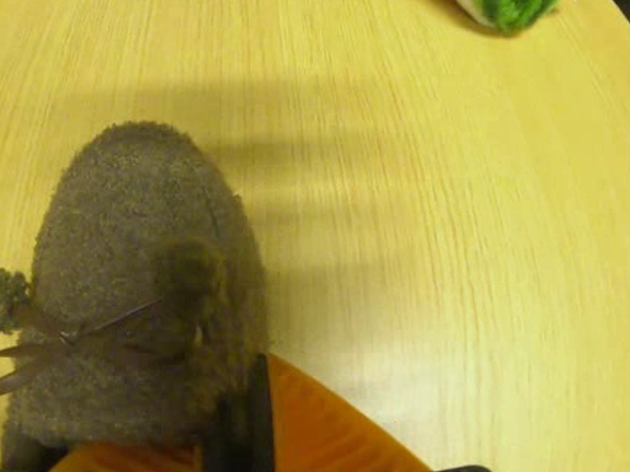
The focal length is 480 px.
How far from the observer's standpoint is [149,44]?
243mm

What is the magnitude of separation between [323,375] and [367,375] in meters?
0.018

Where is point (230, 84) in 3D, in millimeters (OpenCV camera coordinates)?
(-43, -91, 237)

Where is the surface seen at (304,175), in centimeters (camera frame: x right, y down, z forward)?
(-0.5, -3.3, 22.3)

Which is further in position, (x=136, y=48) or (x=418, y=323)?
(x=136, y=48)

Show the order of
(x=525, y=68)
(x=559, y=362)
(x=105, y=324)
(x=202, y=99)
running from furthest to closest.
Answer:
(x=525, y=68)
(x=202, y=99)
(x=559, y=362)
(x=105, y=324)

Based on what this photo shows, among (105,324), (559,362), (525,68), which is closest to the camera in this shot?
(105,324)

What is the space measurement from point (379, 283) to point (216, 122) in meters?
0.120

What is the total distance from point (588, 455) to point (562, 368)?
60 millimetres

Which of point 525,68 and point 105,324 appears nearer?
point 105,324

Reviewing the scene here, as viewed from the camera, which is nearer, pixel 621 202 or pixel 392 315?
pixel 392 315

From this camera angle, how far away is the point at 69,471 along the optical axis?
0.266 ft

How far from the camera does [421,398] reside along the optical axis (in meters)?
0.192

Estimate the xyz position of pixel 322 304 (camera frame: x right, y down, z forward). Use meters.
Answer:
(0.004, 0.034, 0.203)

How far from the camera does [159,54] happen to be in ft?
0.791

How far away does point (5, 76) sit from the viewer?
0.753 ft

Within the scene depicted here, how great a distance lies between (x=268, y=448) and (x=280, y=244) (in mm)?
124

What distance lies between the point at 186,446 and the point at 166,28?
255mm

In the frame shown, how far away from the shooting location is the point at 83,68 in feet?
0.769

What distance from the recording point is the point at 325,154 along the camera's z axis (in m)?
0.228

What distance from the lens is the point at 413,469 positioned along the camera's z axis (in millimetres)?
89

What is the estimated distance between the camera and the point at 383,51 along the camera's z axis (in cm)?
25.5

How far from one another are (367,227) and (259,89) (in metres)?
0.101
